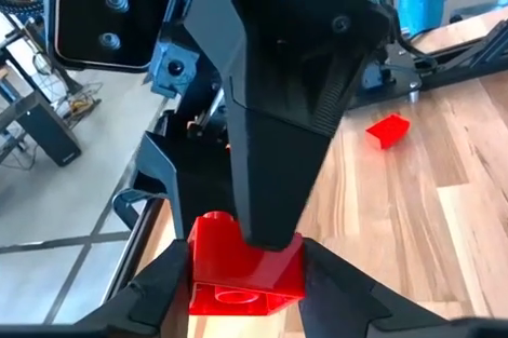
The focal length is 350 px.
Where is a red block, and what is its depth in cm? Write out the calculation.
Position in the image: (249, 282)
Edge pixels: (192, 263), (302, 263)
Apparent size = 302 - 192 = 110 px
Actual size ≈ 3.0 cm
Distance = focal length · actual size / apparent size = 350 · 3.0 / 110 = 9.5 cm
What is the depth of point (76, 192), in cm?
289.8
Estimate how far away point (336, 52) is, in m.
0.10
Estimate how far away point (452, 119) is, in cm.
46.7
